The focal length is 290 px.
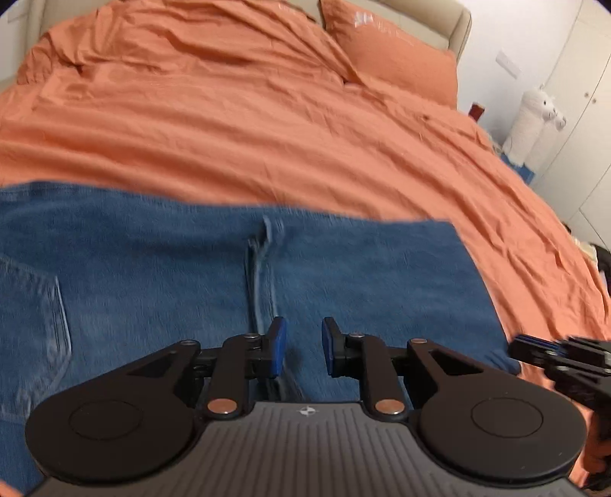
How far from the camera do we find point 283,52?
59.2 centimetres

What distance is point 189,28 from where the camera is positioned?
1.599 ft

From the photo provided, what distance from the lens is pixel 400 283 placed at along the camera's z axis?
0.264 m

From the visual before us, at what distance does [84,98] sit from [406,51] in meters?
1.006

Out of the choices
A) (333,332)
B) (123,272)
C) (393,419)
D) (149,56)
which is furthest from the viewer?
(149,56)

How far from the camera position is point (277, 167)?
32.0 centimetres

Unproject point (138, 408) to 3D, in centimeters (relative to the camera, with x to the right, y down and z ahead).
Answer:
(-4.0, 3.7, 5.2)

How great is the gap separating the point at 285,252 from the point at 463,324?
196 mm

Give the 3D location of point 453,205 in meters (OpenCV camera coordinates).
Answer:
(0.238, -0.079, 0.411)

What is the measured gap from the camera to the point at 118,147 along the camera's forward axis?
0.835ft

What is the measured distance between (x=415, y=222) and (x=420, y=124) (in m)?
0.505

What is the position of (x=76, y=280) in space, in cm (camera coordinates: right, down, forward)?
(-17.2, 2.0, 16.2)

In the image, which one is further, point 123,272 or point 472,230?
point 472,230

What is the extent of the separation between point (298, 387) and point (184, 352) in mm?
111

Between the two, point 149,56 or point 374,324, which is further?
point 149,56

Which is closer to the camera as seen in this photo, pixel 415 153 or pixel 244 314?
pixel 244 314

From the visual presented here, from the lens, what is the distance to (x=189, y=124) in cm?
34.0

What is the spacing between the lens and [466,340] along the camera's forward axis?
0.801 ft

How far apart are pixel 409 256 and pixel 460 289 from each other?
79 mm

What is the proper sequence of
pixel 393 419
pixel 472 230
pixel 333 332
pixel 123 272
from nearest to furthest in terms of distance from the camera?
pixel 393 419 < pixel 333 332 < pixel 123 272 < pixel 472 230

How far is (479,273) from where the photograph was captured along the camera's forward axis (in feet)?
1.005

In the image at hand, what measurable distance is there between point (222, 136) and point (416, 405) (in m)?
0.364

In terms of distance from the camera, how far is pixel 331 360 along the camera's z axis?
0.103 metres
